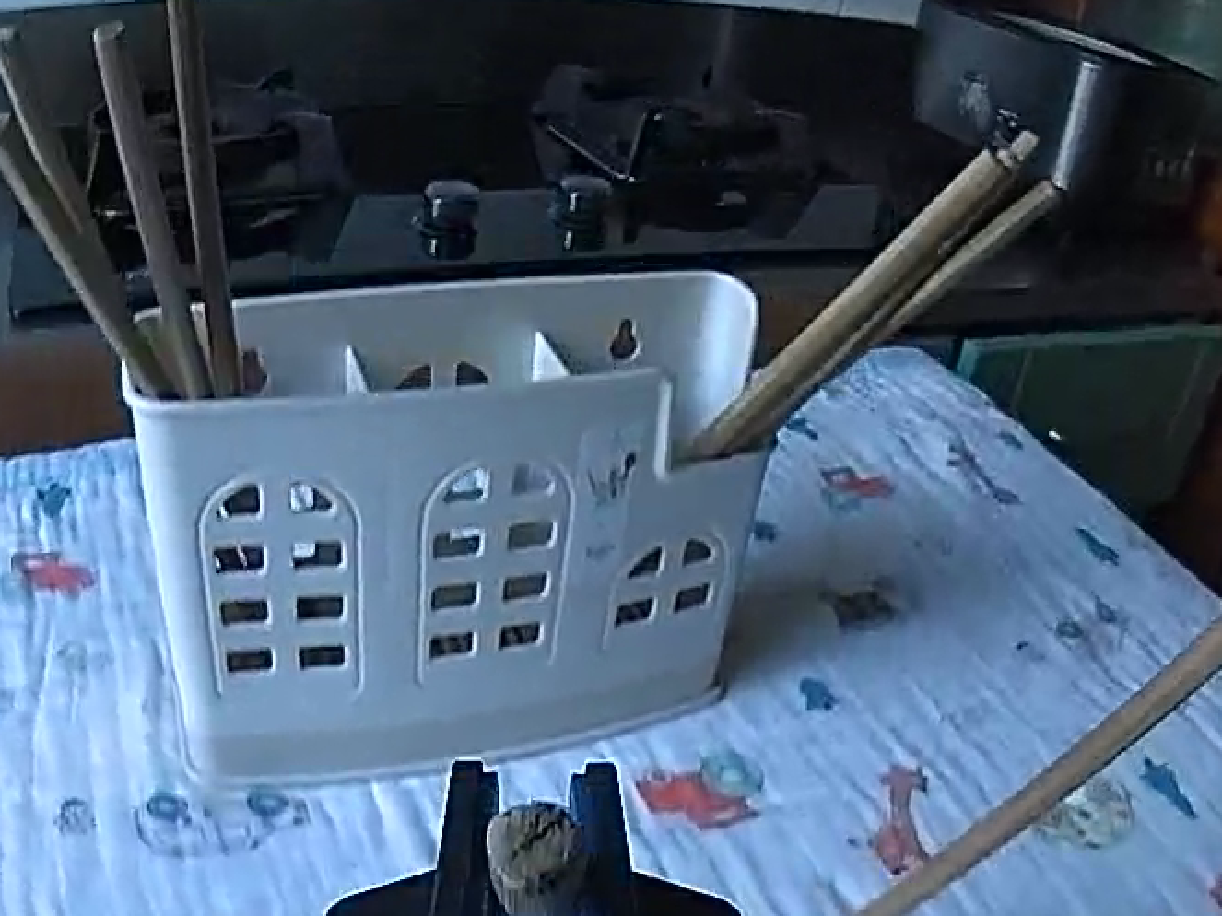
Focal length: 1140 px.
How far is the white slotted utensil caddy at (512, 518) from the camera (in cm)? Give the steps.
True span ≈ 18.9 cm
Opposite edges: (155, 552), (759, 495)
Span in the image = √((759 - 155)² + (552 - 495)²) = 607 px
Depth = focal length × true span / span in the image = 1140 × 18.9 / 607 = 35.5 cm
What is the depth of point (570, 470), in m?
0.325
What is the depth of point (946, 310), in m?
0.872
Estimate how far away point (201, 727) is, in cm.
34.8
